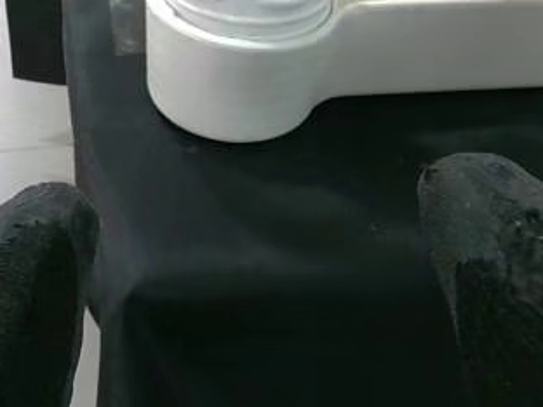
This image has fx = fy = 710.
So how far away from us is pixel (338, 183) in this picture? The z-distance from the camera to pixel (338, 183) is 0.220m.
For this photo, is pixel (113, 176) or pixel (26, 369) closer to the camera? In the depth comparison of pixel (113, 176) and pixel (26, 369), the closer one is pixel (26, 369).
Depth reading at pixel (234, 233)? Along the camera's viewing axis, pixel (234, 233) is 0.204m out.
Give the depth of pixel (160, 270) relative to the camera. The camera is separated from pixel (160, 270) by 0.199m.
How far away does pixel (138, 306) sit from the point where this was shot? Pixel (138, 306) sits 0.195m from the camera.
